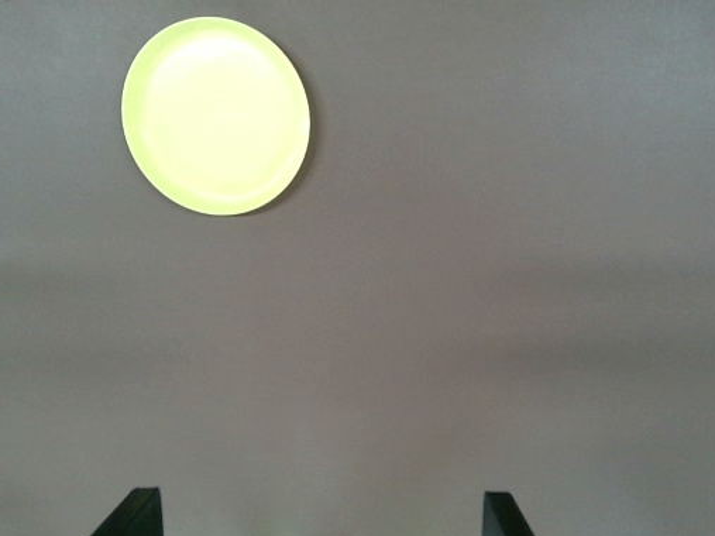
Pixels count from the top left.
Width across the yellow plate seen at x=215, y=116, please.
Answer: 18.7 centimeters
Depth estimate for the yellow plate seen at x=215, y=116, please.
Answer: 54.7 centimeters
